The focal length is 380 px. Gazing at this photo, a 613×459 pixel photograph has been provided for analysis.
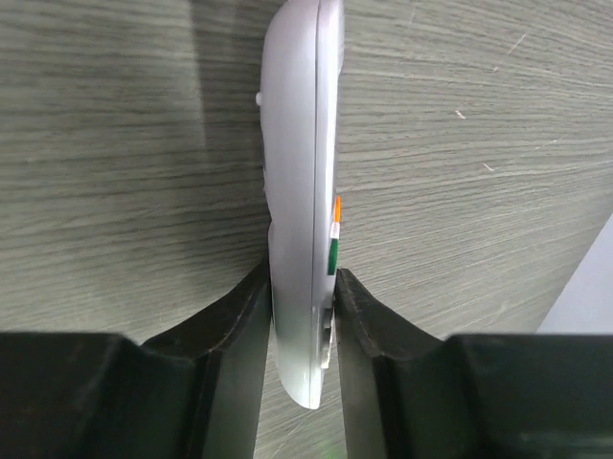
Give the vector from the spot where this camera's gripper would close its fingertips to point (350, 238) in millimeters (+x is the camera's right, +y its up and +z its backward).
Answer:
(22, 14, -22)

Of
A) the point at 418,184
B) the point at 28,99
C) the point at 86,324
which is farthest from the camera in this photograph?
the point at 418,184

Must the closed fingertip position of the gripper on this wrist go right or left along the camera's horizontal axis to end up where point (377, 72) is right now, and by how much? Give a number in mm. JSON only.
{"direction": "right", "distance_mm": 28}

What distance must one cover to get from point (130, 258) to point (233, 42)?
7.3 centimetres

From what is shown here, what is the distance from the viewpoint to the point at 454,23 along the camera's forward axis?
14.1 cm

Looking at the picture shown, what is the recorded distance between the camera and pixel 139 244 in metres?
0.118

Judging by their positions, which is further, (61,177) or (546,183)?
(546,183)

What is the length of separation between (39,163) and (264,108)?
58mm

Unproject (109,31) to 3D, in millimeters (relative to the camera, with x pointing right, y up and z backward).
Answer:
(-47, 47, -87)

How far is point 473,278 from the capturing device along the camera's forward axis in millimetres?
266

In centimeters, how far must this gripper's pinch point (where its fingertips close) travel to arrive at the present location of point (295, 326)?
3.1

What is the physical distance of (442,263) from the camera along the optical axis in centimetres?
23.0

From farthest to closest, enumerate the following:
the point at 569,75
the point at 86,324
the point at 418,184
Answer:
the point at 569,75 → the point at 418,184 → the point at 86,324

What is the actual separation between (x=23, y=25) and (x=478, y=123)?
0.175 metres

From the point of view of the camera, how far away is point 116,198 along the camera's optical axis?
0.107 meters

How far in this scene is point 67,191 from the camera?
0.326ft

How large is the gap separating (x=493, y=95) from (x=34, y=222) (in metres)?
0.188

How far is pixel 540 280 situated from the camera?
1.152ft

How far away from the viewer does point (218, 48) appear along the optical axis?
102 mm

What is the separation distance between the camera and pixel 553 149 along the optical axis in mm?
235

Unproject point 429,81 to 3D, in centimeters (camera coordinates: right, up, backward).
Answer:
(4.9, 5.9, -15.0)

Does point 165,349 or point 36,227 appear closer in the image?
point 165,349

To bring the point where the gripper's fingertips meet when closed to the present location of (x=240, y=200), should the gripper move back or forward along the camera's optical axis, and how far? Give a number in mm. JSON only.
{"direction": "back", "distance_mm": 19}

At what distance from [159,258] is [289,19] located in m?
0.083

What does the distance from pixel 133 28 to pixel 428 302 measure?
0.727 feet

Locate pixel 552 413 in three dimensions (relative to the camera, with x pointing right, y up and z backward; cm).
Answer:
(2.0, -1.5, -3.1)
